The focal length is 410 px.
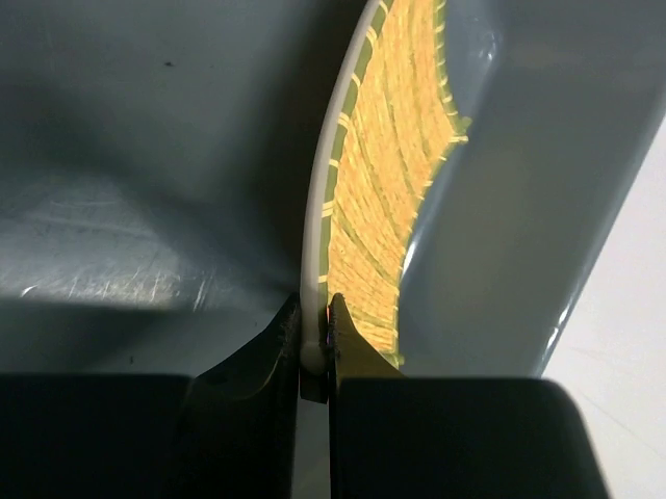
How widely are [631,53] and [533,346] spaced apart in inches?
9.29

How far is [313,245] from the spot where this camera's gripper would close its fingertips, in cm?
2.9

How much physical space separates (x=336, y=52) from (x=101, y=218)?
0.463ft

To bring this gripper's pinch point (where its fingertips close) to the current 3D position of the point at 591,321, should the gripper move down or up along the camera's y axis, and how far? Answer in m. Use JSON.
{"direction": "down", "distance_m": 0.086}

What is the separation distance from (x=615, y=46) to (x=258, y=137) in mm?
291

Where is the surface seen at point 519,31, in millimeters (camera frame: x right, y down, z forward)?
(153, -181, 330)

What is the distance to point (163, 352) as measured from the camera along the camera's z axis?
0.193 m

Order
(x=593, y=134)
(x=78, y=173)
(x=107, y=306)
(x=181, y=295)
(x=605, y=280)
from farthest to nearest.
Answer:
(x=605, y=280) > (x=593, y=134) > (x=181, y=295) > (x=107, y=306) > (x=78, y=173)

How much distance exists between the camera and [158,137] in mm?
154

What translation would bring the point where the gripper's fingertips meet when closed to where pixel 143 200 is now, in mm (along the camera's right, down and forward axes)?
(-68, -37, 8)

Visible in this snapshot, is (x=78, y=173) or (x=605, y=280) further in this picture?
(x=605, y=280)

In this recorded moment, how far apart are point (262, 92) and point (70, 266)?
107 millimetres

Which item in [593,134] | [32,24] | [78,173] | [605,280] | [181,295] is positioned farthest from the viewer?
[605,280]

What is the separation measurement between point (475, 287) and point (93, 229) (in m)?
0.299

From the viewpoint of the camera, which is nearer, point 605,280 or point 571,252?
point 571,252

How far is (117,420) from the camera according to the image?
0.104 ft

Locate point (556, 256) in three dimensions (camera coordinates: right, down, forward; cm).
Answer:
(18.1, 0.2, 32.9)

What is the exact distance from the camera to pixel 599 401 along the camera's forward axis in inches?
23.77

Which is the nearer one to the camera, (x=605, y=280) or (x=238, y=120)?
(x=238, y=120)

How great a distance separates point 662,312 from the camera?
1.846 ft

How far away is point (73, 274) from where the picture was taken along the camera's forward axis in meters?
0.146

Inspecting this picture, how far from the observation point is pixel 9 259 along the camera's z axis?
129mm

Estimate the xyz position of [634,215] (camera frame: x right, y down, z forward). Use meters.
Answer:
(0.432, -0.054, 0.580)

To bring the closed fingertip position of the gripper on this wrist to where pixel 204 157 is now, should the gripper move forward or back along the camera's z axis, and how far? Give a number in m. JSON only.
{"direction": "forward", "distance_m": 0.023}

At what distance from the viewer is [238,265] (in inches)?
8.36

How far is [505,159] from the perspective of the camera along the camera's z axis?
0.350m

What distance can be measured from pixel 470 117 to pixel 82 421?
381 millimetres
